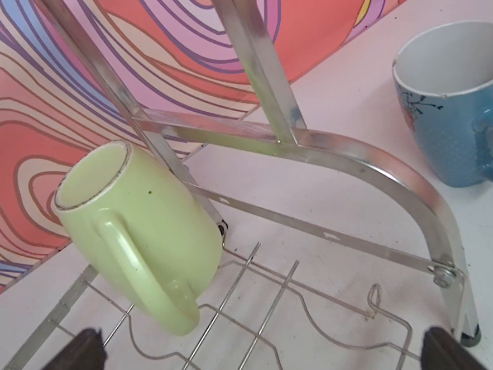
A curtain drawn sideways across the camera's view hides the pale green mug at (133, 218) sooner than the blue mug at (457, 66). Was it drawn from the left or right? left
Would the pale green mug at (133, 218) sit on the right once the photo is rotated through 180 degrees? yes
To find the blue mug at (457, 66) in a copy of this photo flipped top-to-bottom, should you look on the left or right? right
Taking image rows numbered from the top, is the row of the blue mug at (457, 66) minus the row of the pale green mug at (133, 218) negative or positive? negative
